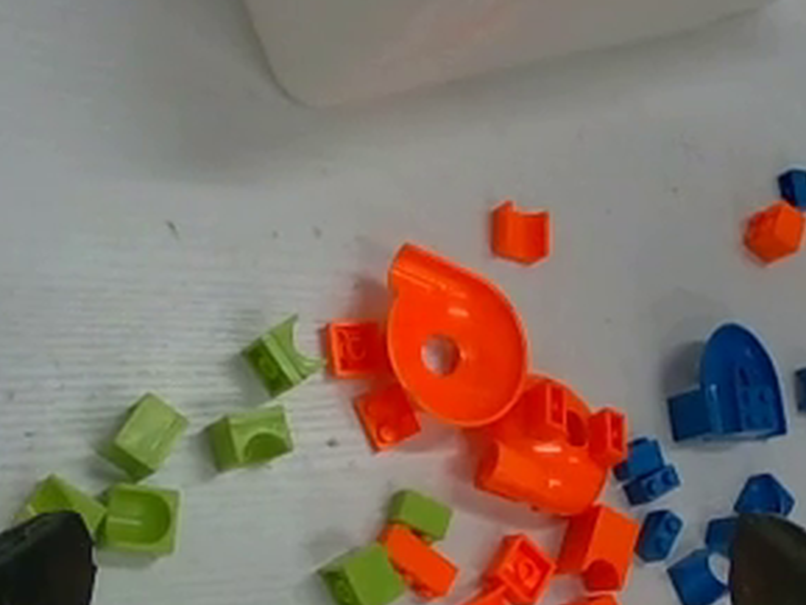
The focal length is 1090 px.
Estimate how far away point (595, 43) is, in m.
0.38
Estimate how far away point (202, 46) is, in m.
0.31
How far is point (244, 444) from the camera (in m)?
0.28
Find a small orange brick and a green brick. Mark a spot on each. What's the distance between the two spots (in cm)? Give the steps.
Small orange brick: at (433, 575), depth ≈ 31.1 cm
Green brick: at (363, 584), depth ≈ 29.0 cm
Gap in the image plane ≈ 1.8 cm
Depth gap = 31.1 − 29.0 = 2.1 cm
Distance = √(gap in the image plane² + depth gap²) = √(1.8² + 2.1²) = 2.8 cm
